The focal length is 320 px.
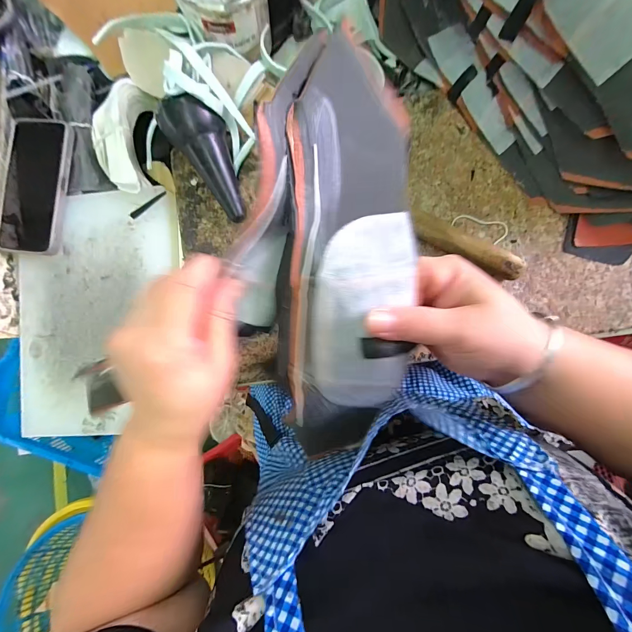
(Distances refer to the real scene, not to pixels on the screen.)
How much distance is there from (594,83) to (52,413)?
25.71 inches

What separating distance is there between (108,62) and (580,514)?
26.07 inches

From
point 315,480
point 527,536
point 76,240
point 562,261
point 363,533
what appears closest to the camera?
point 527,536

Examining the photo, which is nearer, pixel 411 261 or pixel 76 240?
pixel 411 261

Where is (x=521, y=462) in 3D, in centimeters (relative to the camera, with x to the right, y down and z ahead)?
(13.0, 9.3, 20.0)

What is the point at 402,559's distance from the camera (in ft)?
0.577

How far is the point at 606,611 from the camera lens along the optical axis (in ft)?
0.433

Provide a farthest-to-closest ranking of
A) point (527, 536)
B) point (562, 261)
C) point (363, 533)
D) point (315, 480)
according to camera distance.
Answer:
1. point (562, 261)
2. point (315, 480)
3. point (363, 533)
4. point (527, 536)

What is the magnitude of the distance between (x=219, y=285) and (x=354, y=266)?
0.268 ft

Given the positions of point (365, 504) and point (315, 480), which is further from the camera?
point (315, 480)

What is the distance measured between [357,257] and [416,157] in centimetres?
24.4

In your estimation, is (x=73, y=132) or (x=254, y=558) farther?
(x=73, y=132)

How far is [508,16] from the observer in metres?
0.261

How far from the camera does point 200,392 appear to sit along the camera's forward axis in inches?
7.49

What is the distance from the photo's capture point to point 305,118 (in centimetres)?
17.2

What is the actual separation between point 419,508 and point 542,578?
64 millimetres

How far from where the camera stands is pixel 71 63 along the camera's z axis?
404 millimetres

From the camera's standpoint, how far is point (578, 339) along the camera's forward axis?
0.773 feet

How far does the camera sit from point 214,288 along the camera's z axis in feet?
0.616

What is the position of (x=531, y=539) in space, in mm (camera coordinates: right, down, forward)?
(111, 115, 162)

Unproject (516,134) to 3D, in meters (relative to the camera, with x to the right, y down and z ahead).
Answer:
(0.213, -0.193, 0.336)

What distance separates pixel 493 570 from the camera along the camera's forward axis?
0.518 feet

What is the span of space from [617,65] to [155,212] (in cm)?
45.7
